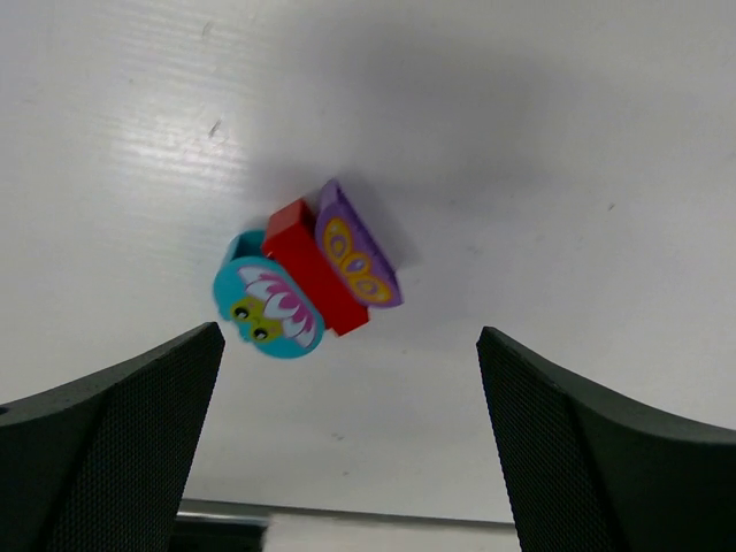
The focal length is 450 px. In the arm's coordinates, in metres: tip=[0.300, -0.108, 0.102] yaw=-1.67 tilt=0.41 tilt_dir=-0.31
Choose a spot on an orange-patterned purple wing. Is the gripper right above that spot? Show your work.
Orange-patterned purple wing: at (359, 246)
Spot straight below the gripper: (341, 253)
Offset right in the image ≈ 0.008 m
Offset up in the image ≈ 0.004 m
Image right, in the arm's axes = (cos(yaw), sin(yaw)) = (cos(-1.67), sin(-1.67)) = (-0.099, -0.995)
Image up, in the arm's axes = (-sin(yaw), cos(yaw)) = (0.995, -0.099)
Move = offset right * image right + offset up * image up = 0.008 * (-0.099, -0.995) + 0.004 * (0.995, -0.099) = (0.003, -0.008) m
Goal = tip + move = (0.300, -0.108) + (0.003, -0.008) = (0.303, -0.116) m
Distance to move = sqrt(0.003^2 + (-0.008)^2) = 0.009 m
Lined up (within 0.02 m)? 0.009 < 0.02, so yes
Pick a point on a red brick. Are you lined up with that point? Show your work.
Red brick: at (309, 259)
Spot straight below the gripper: (341, 253)
Offset right in the image ≈ -0.015 m
Offset up in the image ≈ -0.002 m
Image right, in the arm's axes = (cos(yaw), sin(yaw)) = (cos(-1.67), sin(-1.67)) = (-0.099, -0.995)
Image up, in the arm's axes = (-sin(yaw), cos(yaw)) = (0.995, -0.099)
Move = offset right * image right + offset up * image up = -0.015 * (-0.099, -0.995) + (-0.002) * (0.995, -0.099) = (-0.001, 0.015) m
Goal = tip + move = (0.300, -0.108) + (-0.001, 0.015) = (0.299, -0.093) m
Distance to move = sqrt((-0.001)^2 + 0.015^2) = 0.015 m
Lined up (within 0.02 m)? 0.015 < 0.02, so yes
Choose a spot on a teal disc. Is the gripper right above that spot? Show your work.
Teal disc: at (267, 311)
Spot straight below the gripper: (341, 253)
Offset right in the image ≈ -0.036 m
Offset up in the image ≈ -0.030 m
Image right, in the arm's axes = (cos(yaw), sin(yaw)) = (cos(-1.67), sin(-1.67)) = (-0.099, -0.995)
Image up, in the arm's axes = (-sin(yaw), cos(yaw)) = (0.995, -0.099)
Move = offset right * image right + offset up * image up = -0.036 * (-0.099, -0.995) + (-0.030) * (0.995, -0.099) = (-0.026, 0.039) m
Goal = tip + move = (0.300, -0.108) + (-0.026, 0.039) = (0.274, -0.069) m
Distance to move = sqrt((-0.026)^2 + 0.039^2) = 0.047 m
Lined up (within 0.02 m)? 0.047 >= 0.02, so no
